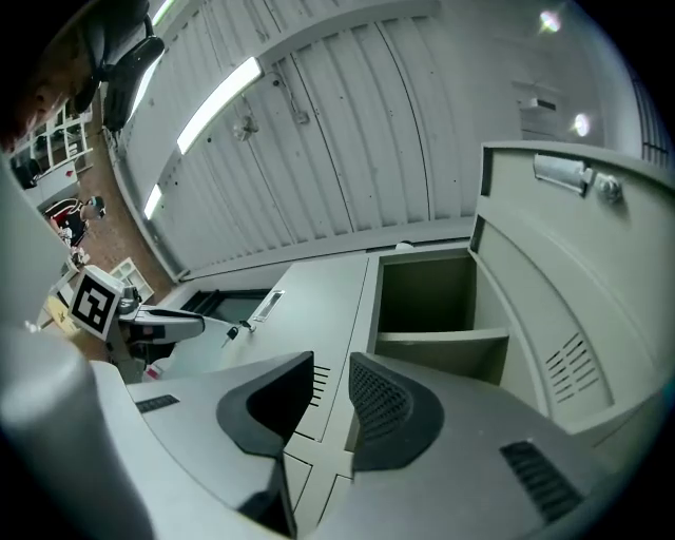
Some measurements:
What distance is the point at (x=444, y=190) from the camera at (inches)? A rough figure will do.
~43 inches

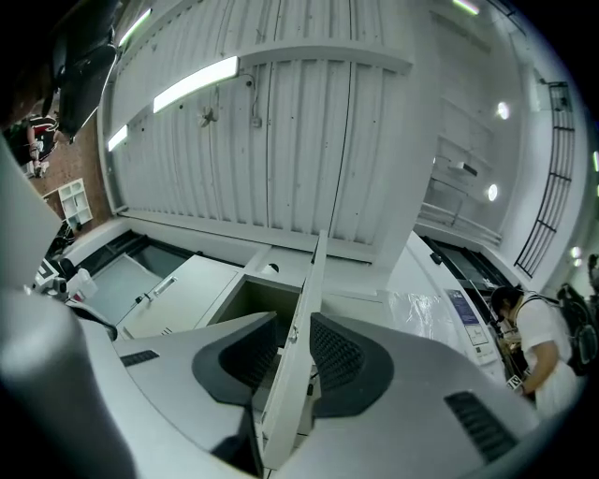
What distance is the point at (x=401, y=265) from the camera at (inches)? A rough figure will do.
~57 inches

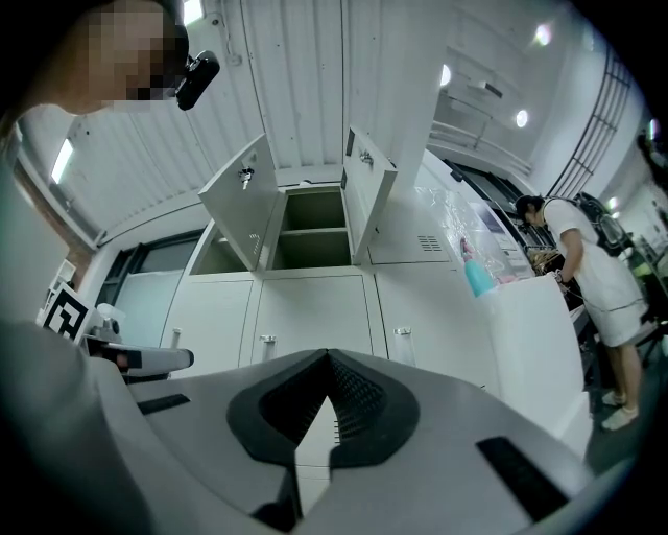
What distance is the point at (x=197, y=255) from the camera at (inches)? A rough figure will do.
~18 inches

